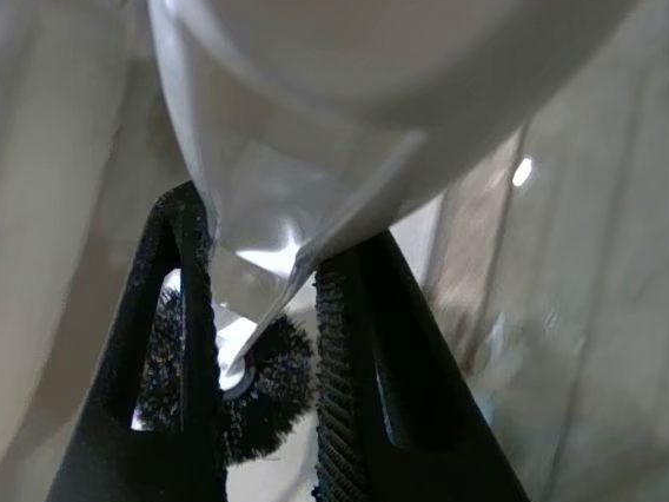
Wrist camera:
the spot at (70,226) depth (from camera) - 0.609 m
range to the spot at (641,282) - 0.697 m
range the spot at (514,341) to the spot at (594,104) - 0.217 m
